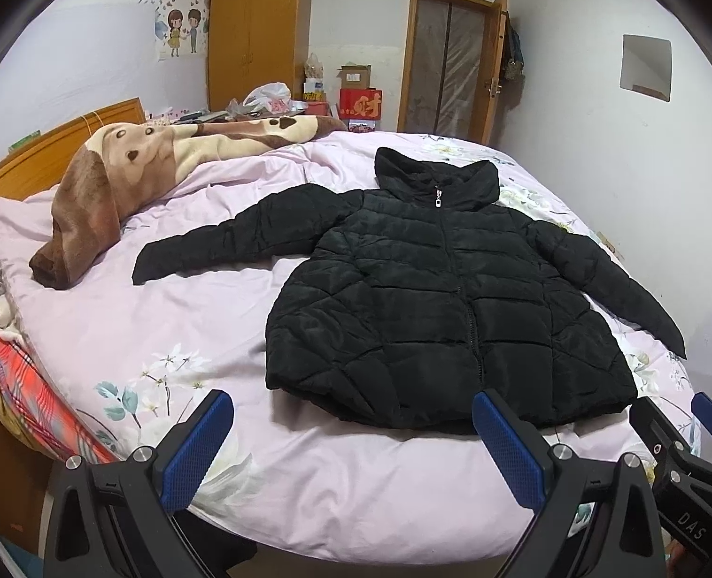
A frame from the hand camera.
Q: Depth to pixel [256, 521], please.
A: 18.8 centimeters
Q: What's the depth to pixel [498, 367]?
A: 29.5 centimeters
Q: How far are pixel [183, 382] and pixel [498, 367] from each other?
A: 36.5 centimeters
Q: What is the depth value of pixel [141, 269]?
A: 44.4 centimeters
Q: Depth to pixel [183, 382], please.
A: 27.6 centimeters
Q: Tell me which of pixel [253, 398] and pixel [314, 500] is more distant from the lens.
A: Pixel [253, 398]
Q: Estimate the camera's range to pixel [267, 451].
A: 23.6 centimeters
